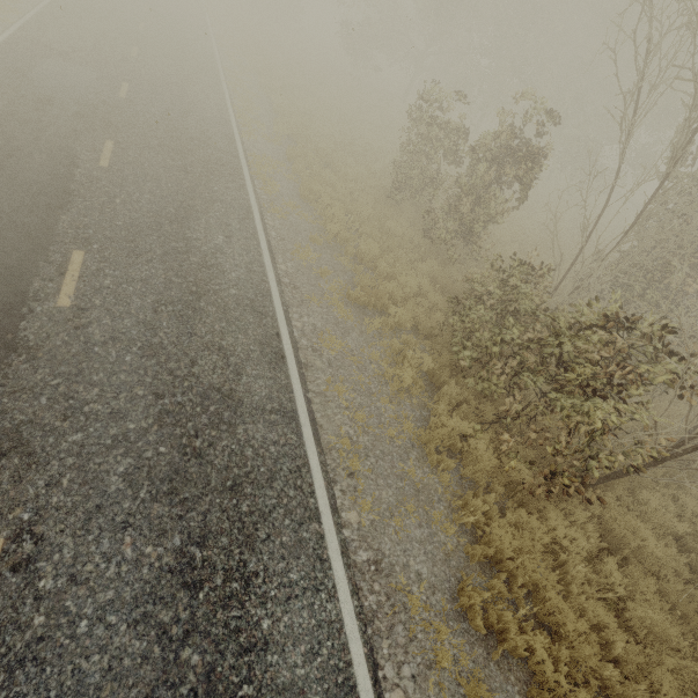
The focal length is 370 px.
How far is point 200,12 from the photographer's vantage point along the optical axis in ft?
86.5

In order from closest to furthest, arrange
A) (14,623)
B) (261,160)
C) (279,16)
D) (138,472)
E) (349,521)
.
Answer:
(14,623) < (138,472) < (349,521) < (261,160) < (279,16)

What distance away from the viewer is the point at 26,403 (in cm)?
472

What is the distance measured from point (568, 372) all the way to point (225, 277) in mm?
6682

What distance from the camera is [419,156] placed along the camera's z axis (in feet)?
43.3

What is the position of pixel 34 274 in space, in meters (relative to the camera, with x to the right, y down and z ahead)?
(-5.21, -1.23, 6.07)

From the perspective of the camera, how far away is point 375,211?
13.2 metres

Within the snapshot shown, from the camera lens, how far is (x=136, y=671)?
3531 millimetres

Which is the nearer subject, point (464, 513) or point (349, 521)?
point (349, 521)

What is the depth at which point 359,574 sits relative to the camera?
5.03 meters

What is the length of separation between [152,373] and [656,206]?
10.5 meters

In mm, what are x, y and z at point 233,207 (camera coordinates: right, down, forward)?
(-3111, -3798, 9854)

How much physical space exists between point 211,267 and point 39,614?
6.04m

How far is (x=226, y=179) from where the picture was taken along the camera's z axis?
10.7 metres

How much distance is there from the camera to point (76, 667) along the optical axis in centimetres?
341

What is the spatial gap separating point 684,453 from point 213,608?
7.32m

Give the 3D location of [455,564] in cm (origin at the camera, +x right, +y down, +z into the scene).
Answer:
(160, 324, 565)

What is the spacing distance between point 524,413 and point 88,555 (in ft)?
26.1

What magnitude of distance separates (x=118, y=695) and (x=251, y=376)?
4002 mm

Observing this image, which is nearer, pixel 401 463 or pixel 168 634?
pixel 168 634

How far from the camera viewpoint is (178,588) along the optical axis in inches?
160

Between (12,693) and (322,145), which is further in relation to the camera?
(322,145)

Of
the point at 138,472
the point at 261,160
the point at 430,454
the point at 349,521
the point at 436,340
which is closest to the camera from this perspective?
the point at 138,472
